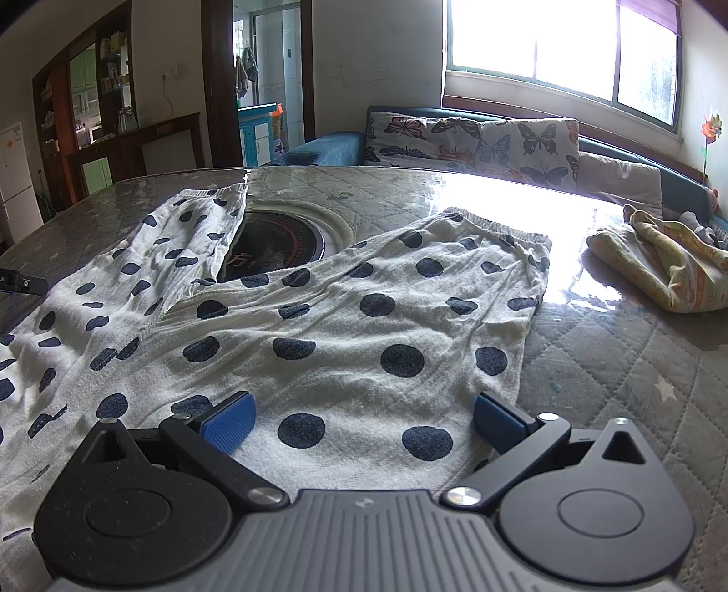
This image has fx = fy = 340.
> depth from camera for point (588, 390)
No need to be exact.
16 cm.
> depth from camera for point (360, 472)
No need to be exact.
12 cm.
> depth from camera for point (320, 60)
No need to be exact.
166 cm.
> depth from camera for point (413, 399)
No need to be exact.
16 cm.
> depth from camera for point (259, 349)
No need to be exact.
18 cm.
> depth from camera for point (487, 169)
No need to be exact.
156 cm.
